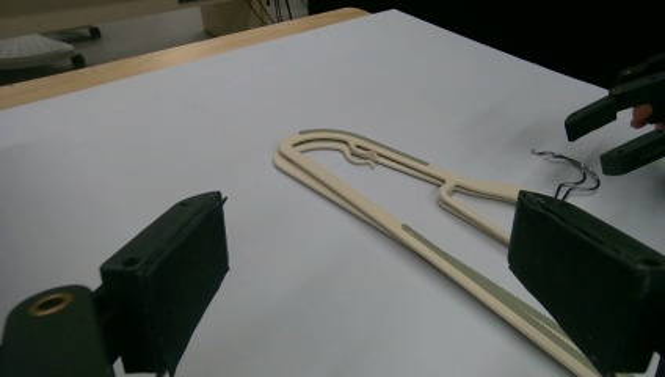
the point at <113, 51>/the point at <207, 354> farther from lens ... point at <113, 51>
distance camera to the point at <196, 335> (inches) ... 7.3
Distance (the point at <632, 206>, the point at <576, 173>) (inches) ... 2.0
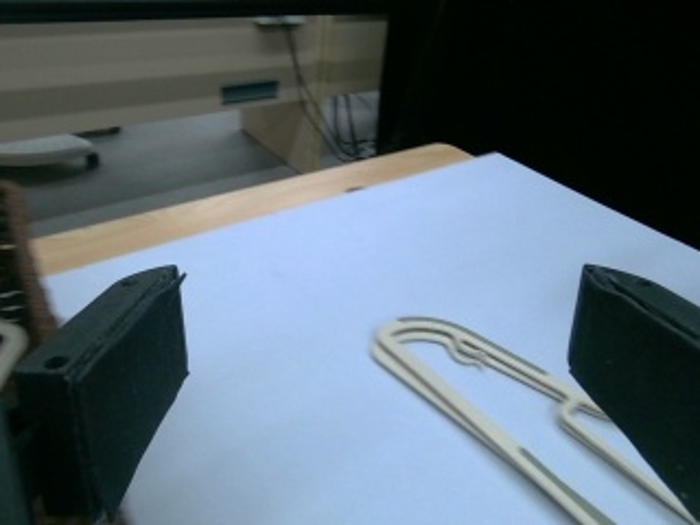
the point at <427, 379>/the point at <143, 77> farther from lens ... point at <143, 77>
distance camera to the point at <252, 379> (inches) ... 13.3
Distance (the point at <337, 342>, the point at <655, 381>) (inches) ... 12.2
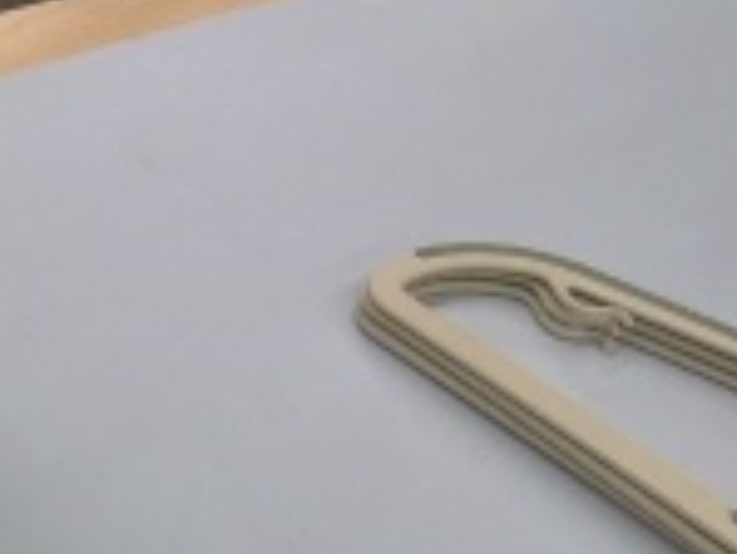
the point at <338, 185>/the point at <294, 403> farther from lens ... point at <338, 185>
distance camera to the point at <413, 358> (inches) ... 14.3
Distance (the point at <462, 427>, the point at <417, 234>) (inches) ... 3.9
